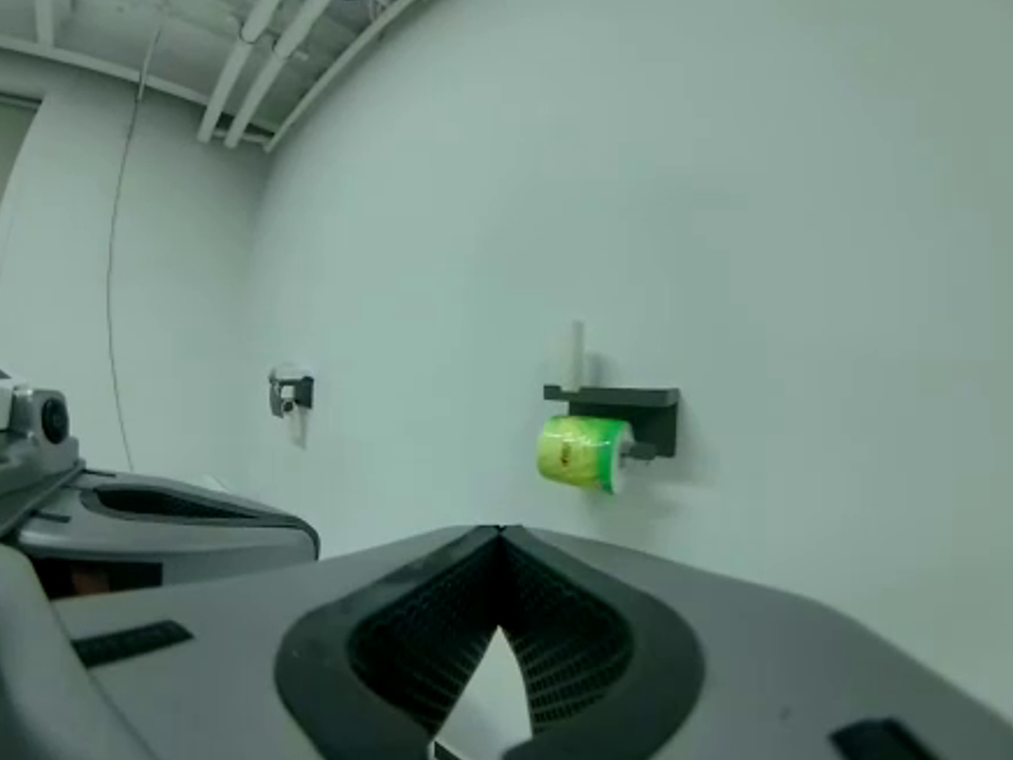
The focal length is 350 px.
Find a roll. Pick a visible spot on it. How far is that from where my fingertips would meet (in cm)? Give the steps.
Where the fingertips would meet: at (481, 518), depth ≈ 10.7 cm
Roll: at (582, 454), depth ≈ 41.7 cm
Ahead = object depth − fingertip depth = 41.7 − 10.7 = 31.0 cm
Right of the fingertips ≈ 10.3 cm
Down from the fingertips ≈ 7.2 cm
Straight-line distance = √(ahead² + right² + down²) = √(31.0² + 10.3² + 7.2²) = 33.5 cm
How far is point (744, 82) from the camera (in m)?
0.399
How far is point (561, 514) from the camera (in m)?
0.550
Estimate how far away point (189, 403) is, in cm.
163.3
